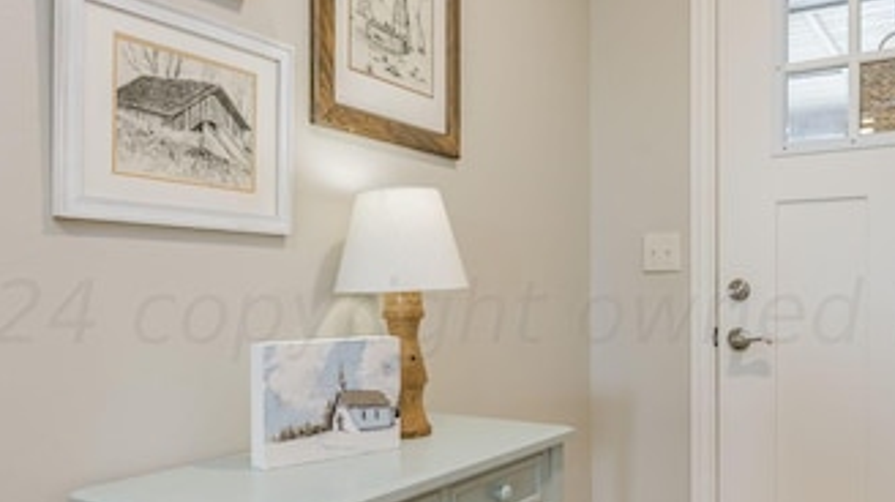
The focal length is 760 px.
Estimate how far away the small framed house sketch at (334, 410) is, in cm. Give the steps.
Edge pixels: (249, 402), (398, 402)
Actual size ≈ 24.3 cm
Size in the image = 398 - 249 = 149 px
Depth = focal length × actual size / size in the image = 760 × 24.3 / 149 = 123.9 cm
